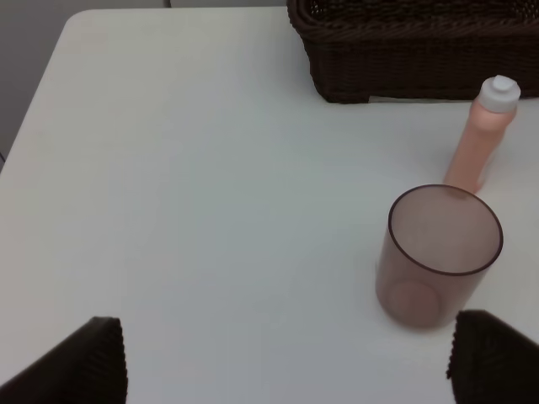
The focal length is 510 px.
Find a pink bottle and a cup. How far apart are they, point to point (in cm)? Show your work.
Pink bottle: pixel (480, 139), depth ≈ 40.9 cm
Cup: pixel (438, 253), depth ≈ 38.8 cm
Difference across the image ≈ 9.7 cm
Depth difference = 40.9 − 38.8 = 2.1 cm
Straight-line distance = √(difference across the image² + depth difference²) = √(9.7² + 2.1²) = 9.9 cm
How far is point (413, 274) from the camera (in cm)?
32.4
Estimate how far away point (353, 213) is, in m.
0.454
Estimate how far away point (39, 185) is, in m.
0.488
